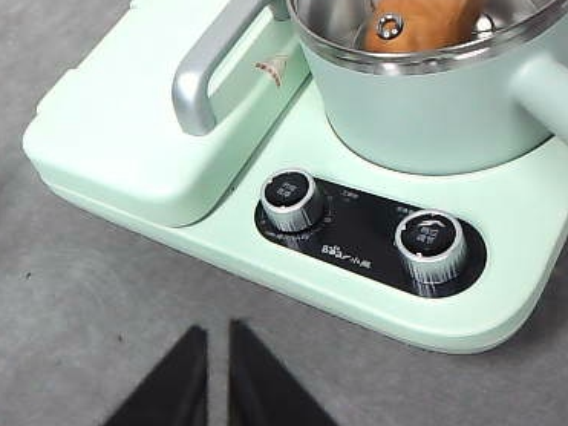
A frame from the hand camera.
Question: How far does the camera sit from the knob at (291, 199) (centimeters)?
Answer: 39.2

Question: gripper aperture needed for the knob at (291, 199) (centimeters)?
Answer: 3.2

